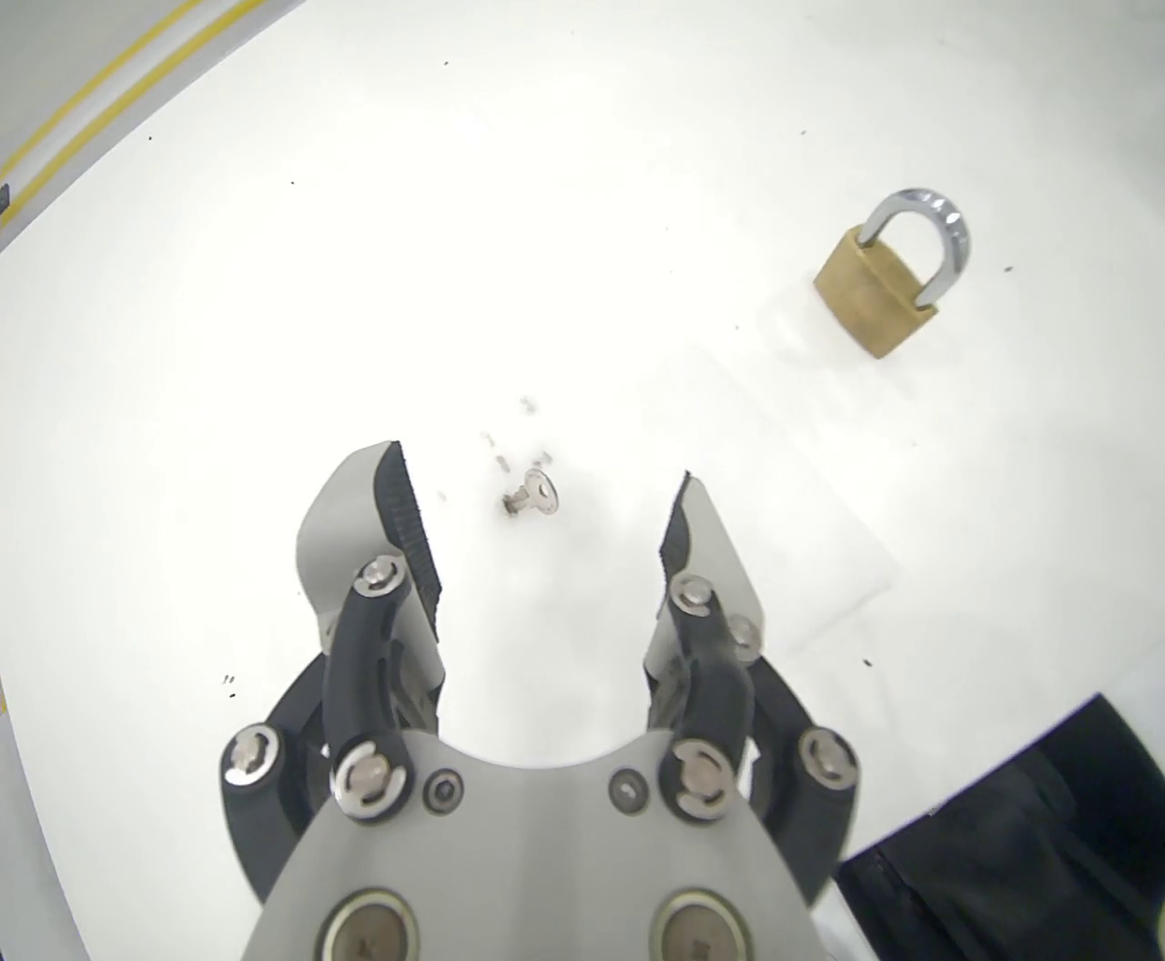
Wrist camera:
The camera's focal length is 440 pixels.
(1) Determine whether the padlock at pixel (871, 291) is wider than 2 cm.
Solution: Yep
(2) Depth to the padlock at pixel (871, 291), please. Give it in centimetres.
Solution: 16.4
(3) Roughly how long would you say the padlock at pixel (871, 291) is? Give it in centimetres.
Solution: 5.8
